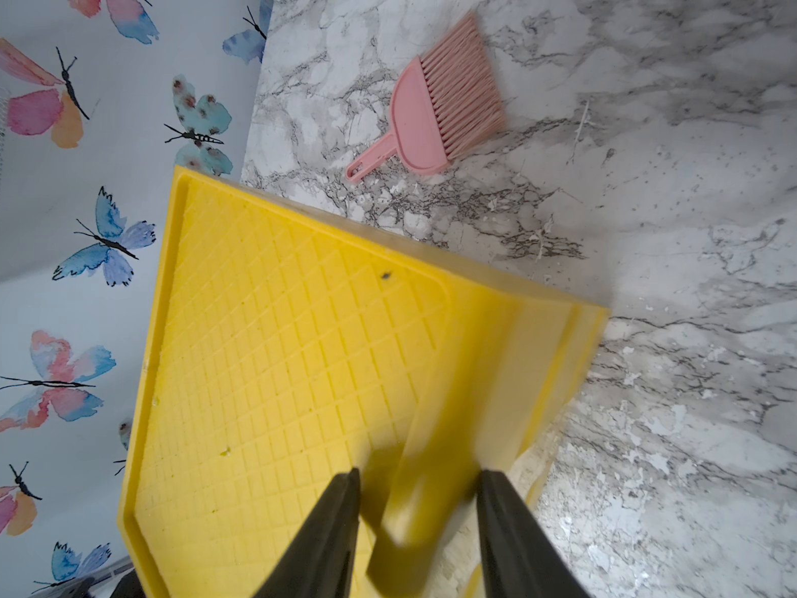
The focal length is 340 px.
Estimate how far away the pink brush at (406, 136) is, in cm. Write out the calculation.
Real span ≈ 18.3 cm
Edges: (353, 182), (490, 66)
Span in pixels = √((490 − 353)² + (182 − 66)²) = 180 px
Depth = focal length × real span / span in pixels = 340 × 18.3 / 180 = 34.6 cm
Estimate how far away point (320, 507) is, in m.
0.080
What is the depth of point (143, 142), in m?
0.517
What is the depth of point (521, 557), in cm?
6.5
